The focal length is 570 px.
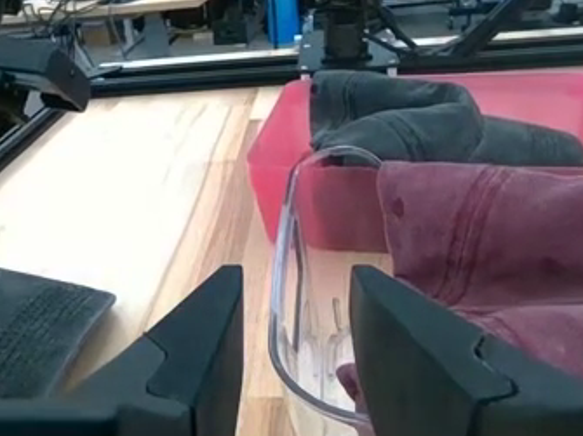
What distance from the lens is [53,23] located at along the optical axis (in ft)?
6.61

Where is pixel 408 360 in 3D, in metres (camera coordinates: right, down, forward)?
(0.015, 0.019, 0.077)

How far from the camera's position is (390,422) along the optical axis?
86mm

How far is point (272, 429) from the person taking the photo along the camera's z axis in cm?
27.6

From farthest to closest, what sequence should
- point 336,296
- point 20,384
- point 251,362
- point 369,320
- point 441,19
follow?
point 441,19, point 336,296, point 251,362, point 20,384, point 369,320

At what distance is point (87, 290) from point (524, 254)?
24.2 cm

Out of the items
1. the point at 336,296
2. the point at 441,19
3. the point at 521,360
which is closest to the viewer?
the point at 521,360

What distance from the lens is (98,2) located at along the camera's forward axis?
6.749 ft

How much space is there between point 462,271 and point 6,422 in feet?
0.82

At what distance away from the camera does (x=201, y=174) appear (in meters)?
0.53

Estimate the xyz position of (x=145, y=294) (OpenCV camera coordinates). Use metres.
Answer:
(-0.098, 0.051, 0.373)

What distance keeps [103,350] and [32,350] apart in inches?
2.03

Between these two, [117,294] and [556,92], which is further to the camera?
[556,92]

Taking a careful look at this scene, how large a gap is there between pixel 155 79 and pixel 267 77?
157mm

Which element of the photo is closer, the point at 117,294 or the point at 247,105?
the point at 117,294

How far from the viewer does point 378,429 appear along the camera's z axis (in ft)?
0.30

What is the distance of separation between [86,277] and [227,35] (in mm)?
2693

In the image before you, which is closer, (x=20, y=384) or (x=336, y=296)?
(x=20, y=384)

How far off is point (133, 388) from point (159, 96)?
28.52 inches

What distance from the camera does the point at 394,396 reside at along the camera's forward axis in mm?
84

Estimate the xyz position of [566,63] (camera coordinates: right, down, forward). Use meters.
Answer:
(0.343, -0.195, 0.724)

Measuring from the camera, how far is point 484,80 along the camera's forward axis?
530mm

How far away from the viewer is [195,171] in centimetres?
53.4
